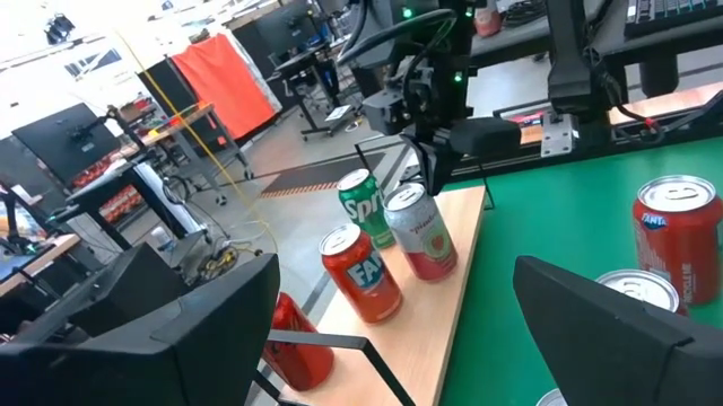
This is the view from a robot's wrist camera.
Operator: If a caption for this image read 'the green can at <359, 193> is on the left, the red can at <679, 206> is on the right', would the caption contain an error?
Robot: No
Operator: Turning the photo upside down by spinning it 180 degrees, on which side would the red can at <679, 206> appear, right or left?
Robot: Left
Operator: In the OpenGL convention, where the camera looks down the negative z axis, which object has the more negative z value, the red can at <679, 206> or the green can at <359, 193>?
Robot: The green can
